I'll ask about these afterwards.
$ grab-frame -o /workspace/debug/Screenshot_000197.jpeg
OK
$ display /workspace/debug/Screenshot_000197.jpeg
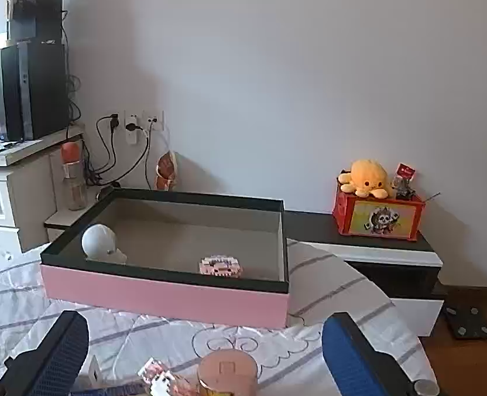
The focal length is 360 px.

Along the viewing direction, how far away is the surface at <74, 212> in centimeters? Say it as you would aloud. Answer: One hundred twenty-five centimetres
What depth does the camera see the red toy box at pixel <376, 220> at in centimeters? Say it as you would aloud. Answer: One hundred twenty-seven centimetres
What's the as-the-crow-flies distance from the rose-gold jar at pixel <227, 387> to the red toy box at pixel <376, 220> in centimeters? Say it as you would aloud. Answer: One hundred sixteen centimetres
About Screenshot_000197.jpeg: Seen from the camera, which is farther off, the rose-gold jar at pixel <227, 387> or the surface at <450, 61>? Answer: The surface at <450, 61>
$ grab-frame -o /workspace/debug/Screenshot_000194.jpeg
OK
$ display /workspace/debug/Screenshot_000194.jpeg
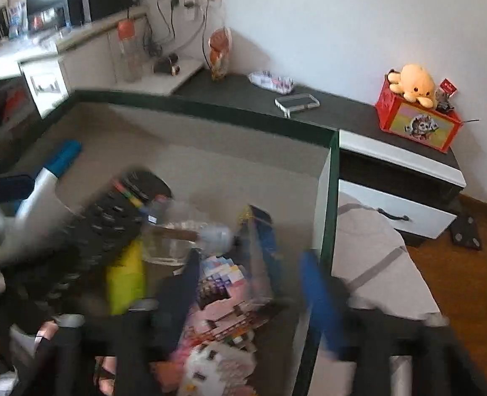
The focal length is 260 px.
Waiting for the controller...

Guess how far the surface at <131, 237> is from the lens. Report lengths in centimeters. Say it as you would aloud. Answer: Fifteen centimetres
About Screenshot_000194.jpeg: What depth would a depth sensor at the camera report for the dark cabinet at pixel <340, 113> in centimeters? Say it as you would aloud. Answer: Eighty-nine centimetres
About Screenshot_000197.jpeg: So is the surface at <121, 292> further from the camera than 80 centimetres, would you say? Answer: No
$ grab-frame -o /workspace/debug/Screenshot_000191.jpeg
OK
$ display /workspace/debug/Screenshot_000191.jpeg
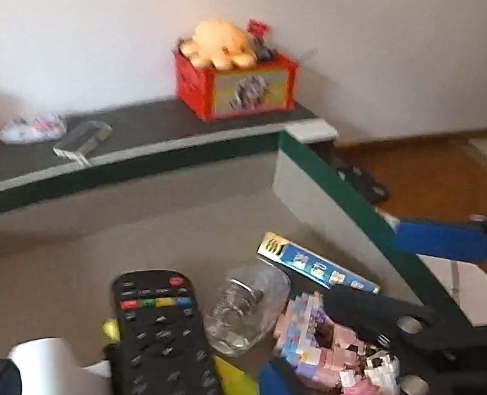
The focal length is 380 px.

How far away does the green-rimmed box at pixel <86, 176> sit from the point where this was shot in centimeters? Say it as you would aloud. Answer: Twenty-two centimetres
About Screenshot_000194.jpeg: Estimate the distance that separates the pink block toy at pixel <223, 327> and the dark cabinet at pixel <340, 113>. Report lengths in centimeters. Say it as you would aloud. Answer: Ninety-four centimetres
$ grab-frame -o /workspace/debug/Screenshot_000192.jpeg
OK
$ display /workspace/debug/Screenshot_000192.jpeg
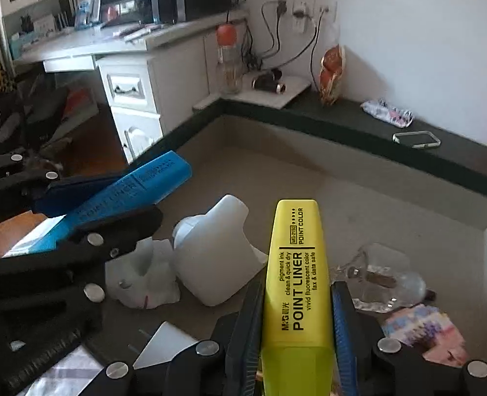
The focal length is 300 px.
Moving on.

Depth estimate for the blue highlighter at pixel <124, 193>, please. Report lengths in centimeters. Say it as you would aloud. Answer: Fourteen centimetres
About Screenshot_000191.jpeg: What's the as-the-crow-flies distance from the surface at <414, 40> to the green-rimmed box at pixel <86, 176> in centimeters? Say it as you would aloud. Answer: One hundred eighty-six centimetres
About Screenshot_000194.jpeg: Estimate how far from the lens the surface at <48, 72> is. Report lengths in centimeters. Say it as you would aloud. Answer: Sixty-four centimetres
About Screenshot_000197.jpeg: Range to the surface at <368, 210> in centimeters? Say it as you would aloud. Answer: One hundred twenty-six centimetres
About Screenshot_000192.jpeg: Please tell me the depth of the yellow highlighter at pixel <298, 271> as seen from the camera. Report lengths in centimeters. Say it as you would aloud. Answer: Eleven centimetres
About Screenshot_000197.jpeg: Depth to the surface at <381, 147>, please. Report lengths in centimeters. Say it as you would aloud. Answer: One hundred thirty-nine centimetres
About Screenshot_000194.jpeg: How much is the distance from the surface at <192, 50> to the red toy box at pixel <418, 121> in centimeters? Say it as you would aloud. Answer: Ninety-eight centimetres
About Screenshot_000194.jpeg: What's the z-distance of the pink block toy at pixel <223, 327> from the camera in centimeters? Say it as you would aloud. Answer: Twelve centimetres
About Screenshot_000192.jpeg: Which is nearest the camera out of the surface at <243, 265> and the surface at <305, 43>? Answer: The surface at <243, 265>
